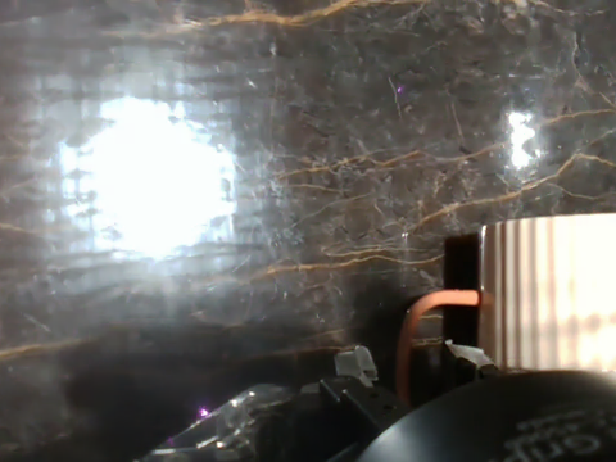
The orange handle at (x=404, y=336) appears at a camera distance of 23.5 centimeters.
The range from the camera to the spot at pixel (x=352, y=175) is 24.1 centimeters.
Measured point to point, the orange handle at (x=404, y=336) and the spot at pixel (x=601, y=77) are 16.0 centimeters apart.
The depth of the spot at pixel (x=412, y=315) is 23.3 centimeters.
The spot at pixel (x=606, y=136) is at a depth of 27.8 centimeters.
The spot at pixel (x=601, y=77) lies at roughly 27.9 centimeters from the camera.
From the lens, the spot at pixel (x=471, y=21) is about 26.1 centimeters away.
